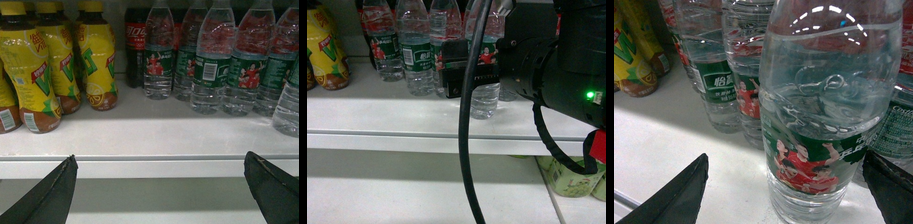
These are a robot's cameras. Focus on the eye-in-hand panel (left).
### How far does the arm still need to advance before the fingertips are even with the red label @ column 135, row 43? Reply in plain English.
In the gripper's forward direction, the gap from the tips to the red label @ column 135, row 43 measures 16.5 in.

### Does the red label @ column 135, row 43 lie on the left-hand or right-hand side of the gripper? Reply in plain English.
Relative to the gripper, the red label @ column 135, row 43 is on the left.

